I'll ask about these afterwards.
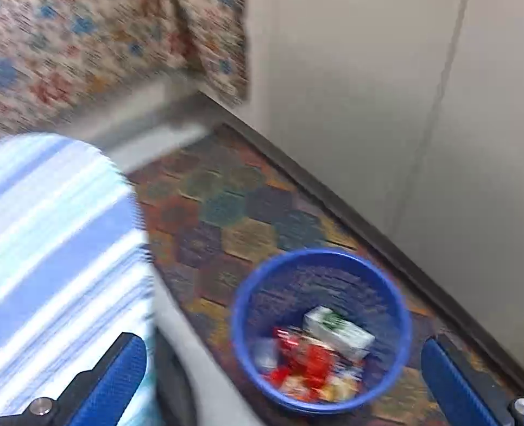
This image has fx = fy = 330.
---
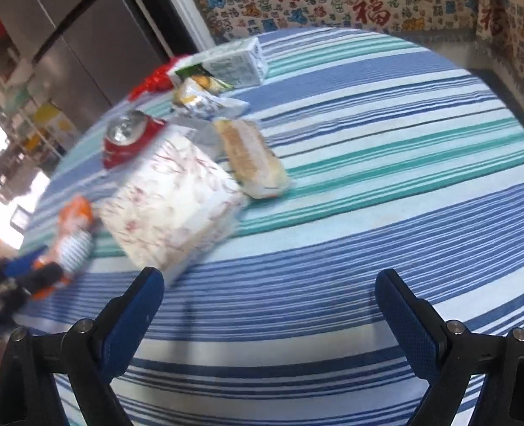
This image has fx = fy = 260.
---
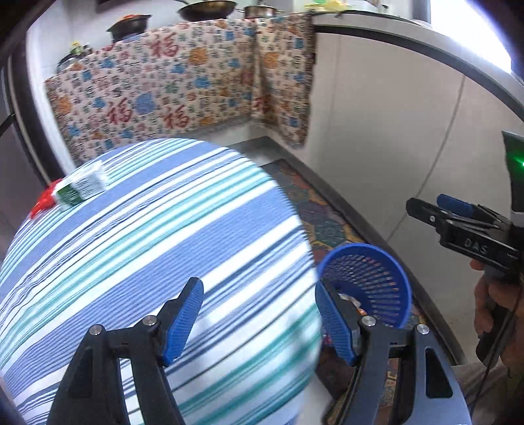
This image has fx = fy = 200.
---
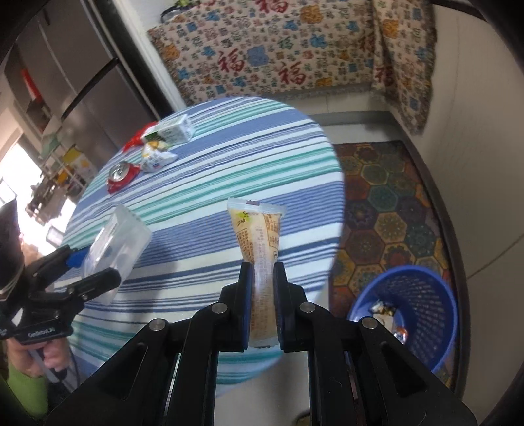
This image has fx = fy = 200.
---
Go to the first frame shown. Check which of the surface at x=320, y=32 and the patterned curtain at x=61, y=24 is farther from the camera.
My answer is the patterned curtain at x=61, y=24.
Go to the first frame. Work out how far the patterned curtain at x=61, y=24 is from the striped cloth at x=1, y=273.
My estimate is 80.5 cm.
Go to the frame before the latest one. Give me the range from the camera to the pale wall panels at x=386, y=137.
Estimated at 46.2 cm.
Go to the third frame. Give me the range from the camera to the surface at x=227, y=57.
65.0 cm.
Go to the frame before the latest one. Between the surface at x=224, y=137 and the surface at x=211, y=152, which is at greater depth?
That's the surface at x=224, y=137.
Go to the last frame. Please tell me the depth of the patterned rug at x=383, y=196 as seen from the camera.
Around 68.2 cm.
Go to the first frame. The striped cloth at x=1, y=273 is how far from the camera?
25.6 cm.
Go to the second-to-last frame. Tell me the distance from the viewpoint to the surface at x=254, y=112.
The surface at x=254, y=112 sits about 87.0 cm away.
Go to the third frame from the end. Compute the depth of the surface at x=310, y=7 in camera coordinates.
About 61.9 cm.
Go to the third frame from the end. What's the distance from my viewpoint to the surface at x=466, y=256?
About 11.2 cm.
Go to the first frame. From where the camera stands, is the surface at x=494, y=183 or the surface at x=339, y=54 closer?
That would be the surface at x=494, y=183.
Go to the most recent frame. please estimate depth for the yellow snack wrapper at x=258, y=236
11.9 cm or so.
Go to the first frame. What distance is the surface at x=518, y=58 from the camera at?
It's about 29.2 cm away.
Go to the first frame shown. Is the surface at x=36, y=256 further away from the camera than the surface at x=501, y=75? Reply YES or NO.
NO.
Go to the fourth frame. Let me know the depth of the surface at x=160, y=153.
I'd say 32.3 cm.
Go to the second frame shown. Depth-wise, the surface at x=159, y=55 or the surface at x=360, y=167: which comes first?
Going with the surface at x=360, y=167.
